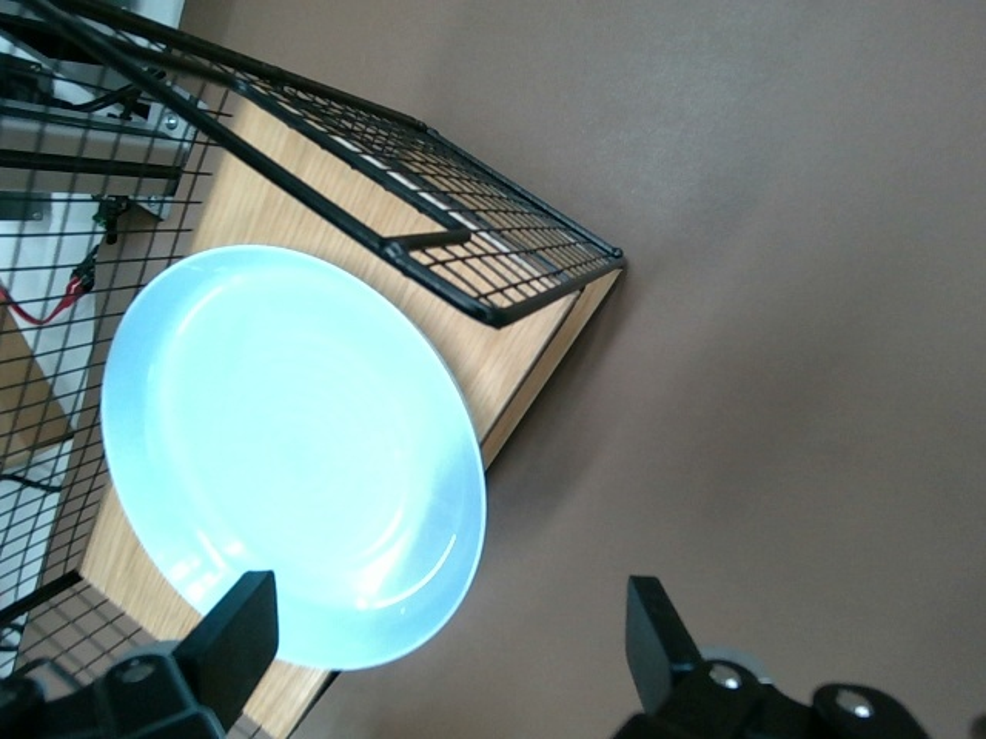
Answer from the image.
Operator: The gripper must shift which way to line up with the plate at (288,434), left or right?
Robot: Hmm, left.
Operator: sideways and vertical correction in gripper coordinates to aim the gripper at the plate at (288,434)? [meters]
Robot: Move the gripper 0.079 meters left and 0.021 meters up.
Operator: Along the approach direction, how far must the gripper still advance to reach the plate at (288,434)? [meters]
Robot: Approx. 0.100 meters.
